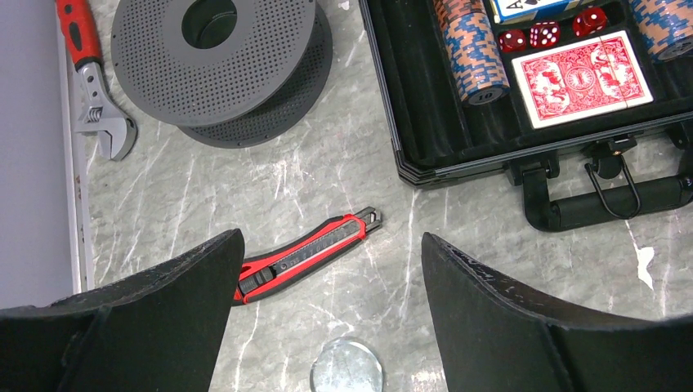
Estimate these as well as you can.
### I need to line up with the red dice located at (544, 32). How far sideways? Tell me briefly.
Estimate: 0.175m right.

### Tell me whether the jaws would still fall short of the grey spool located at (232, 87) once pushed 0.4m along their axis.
No

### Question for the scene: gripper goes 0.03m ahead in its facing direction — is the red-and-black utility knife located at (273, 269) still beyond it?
Yes

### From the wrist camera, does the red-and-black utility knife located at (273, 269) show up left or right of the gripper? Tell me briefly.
Hmm, left.

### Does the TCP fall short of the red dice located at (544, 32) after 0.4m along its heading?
No

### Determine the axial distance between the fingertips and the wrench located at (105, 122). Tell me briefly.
Still 0.219m.

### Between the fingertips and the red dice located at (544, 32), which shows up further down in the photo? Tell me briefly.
The fingertips are further down in the photo.

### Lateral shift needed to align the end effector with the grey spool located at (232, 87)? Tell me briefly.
0.091m left or so.

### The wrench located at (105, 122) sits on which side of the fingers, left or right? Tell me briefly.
Left, I think.

